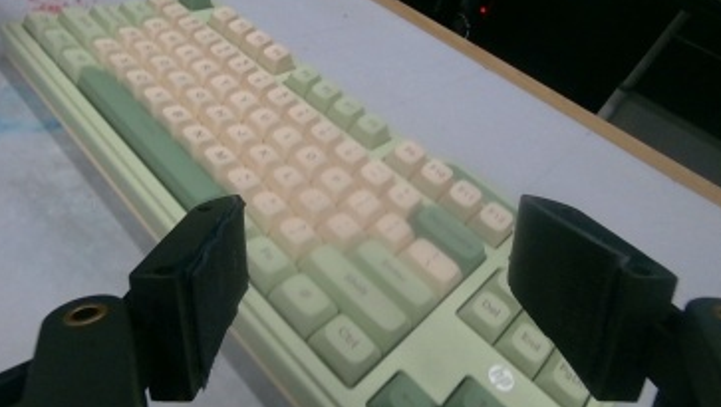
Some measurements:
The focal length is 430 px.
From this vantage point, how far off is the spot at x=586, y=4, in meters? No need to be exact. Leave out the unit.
1.5

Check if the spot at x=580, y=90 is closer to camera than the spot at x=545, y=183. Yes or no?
no

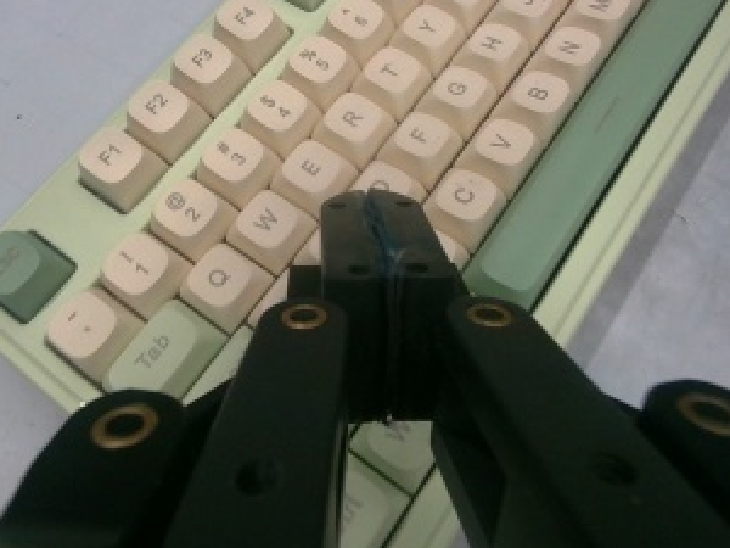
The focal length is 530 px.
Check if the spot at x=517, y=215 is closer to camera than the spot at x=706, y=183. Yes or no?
yes

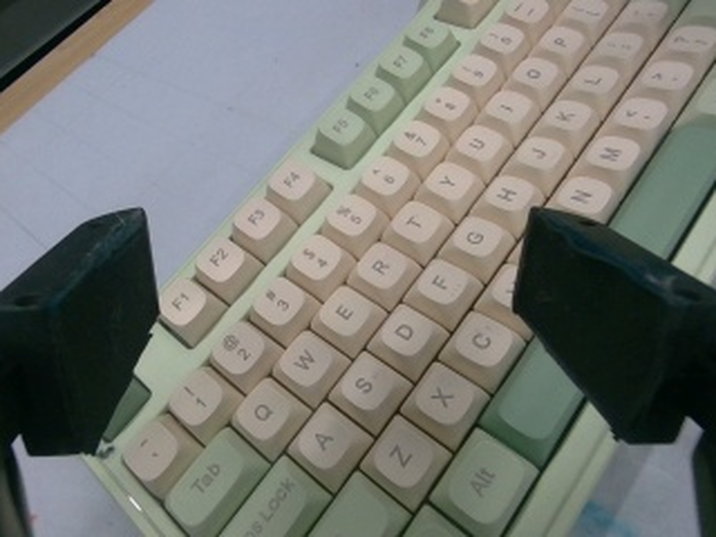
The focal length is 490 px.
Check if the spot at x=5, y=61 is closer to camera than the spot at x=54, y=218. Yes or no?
no

